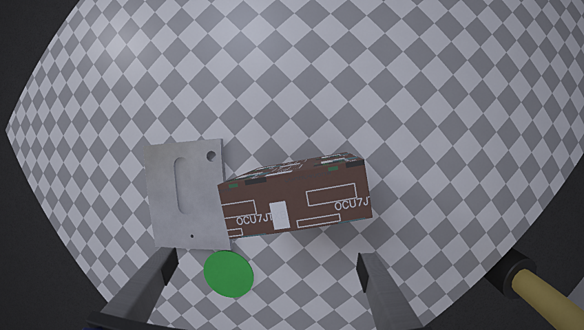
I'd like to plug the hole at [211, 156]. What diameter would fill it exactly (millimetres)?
18 millimetres
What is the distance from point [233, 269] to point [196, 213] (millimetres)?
117 millimetres
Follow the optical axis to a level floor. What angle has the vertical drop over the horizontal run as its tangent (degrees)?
82°
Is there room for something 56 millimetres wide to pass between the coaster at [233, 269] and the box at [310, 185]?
yes
